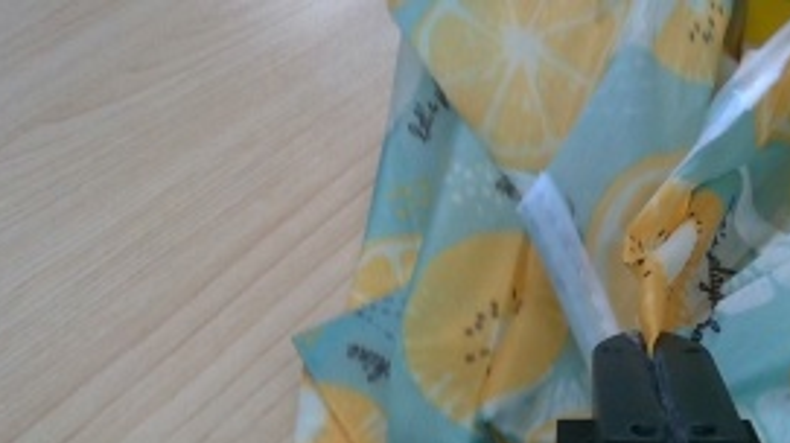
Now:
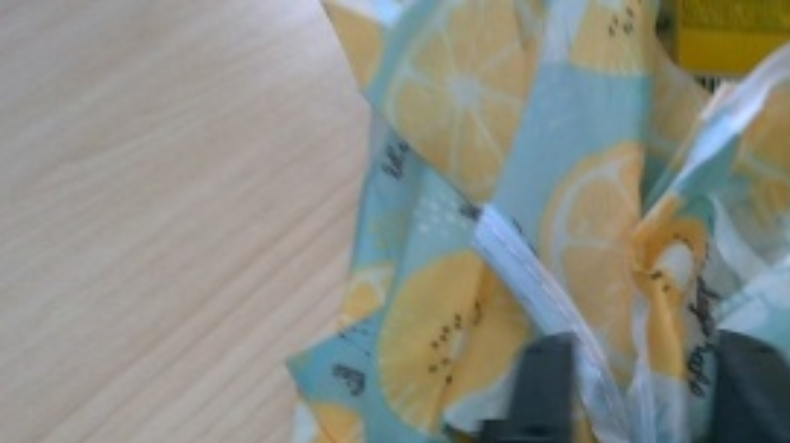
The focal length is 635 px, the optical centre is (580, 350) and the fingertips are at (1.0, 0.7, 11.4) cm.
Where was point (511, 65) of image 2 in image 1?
[582, 36]
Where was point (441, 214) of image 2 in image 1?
[475, 184]
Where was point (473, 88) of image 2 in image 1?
[534, 47]
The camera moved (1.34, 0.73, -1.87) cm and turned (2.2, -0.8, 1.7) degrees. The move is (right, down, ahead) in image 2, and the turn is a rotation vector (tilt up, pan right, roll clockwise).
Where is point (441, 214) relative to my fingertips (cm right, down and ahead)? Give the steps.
Match in image 1: (475, 184)
Lens distortion: small
Without the rotation = (475, 184) rotated by (-2.2, 0.8, -1.7) degrees = (481, 213)
Parallax in x = 481 − 441 = 40 px
Pixels from centre = 481 − 580 = -99 px
Depth = (focal length × move right − pixels from centre × move ahead) ÷ parallax = (635 × 1.34 − (-99) × (-1.87)) ÷ 40 = (850.9 − 185.13) ÷ 40 = 665.77 ÷ 40 = 16.6 cm
Right of the camera = (x − centre x) × depth ÷ focal length = (441 − 580) × 16.6 ÷ 635 = -3.6 cm
Down from the camera = (y − centre y) × depth ÷ focal length = (214 − 350) × 16.6 ÷ 635 = -3.6 cm
From the fingertips = (right, down, depth) − fingertips = (-3.6, -3.6, 16.6) − (1.0, 0.7, 11.4) = (-4.6, -4.3, 5.2) cm
Between the fingers? no
